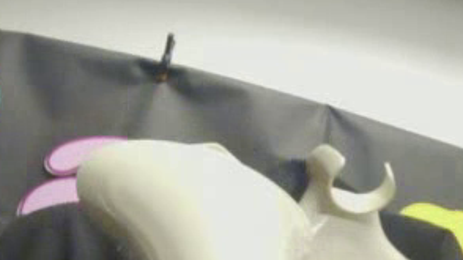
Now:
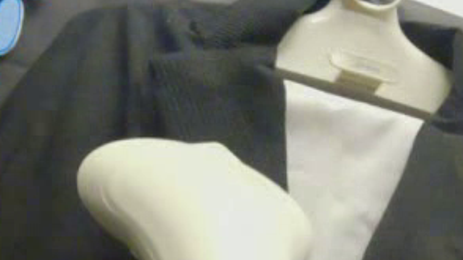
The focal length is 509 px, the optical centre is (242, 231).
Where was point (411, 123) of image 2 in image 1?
out of view
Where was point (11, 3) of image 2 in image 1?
out of view
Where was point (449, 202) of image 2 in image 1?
out of view
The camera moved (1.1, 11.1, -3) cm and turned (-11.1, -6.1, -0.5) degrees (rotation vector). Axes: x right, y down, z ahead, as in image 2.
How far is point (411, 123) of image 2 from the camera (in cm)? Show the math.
Same point in image 1: out of view, so can't triangulate
Depth by eye ≈ 28.3 cm
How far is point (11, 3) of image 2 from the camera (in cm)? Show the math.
Same point in image 1: out of view, so can't triangulate
Depth by eye ≈ 70.7 cm
